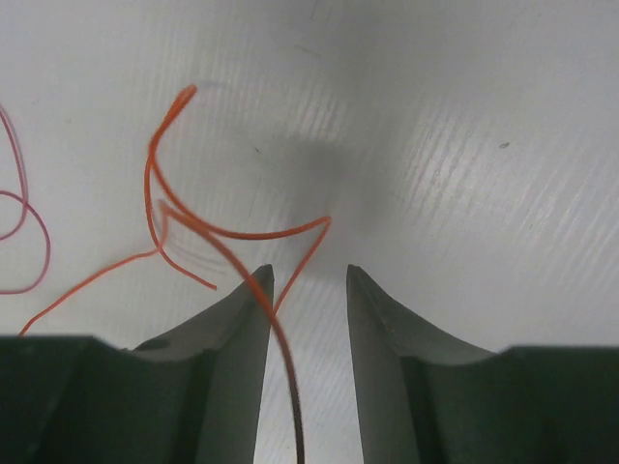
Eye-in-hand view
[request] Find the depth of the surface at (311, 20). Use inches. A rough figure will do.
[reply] 6 in.
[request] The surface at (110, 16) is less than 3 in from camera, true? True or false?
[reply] False.
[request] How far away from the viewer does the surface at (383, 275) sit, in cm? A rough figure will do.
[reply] 18 cm.
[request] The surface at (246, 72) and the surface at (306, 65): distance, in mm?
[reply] 27 mm.
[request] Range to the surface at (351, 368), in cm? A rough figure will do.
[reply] 20 cm.
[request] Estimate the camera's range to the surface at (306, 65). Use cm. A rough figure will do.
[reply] 16 cm.
